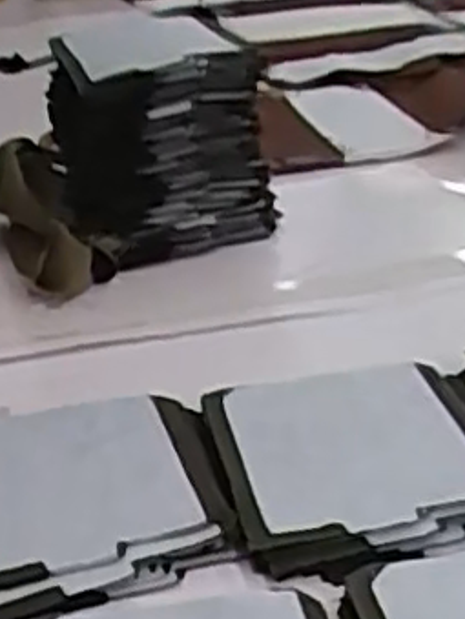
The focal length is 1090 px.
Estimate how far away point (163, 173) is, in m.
0.70
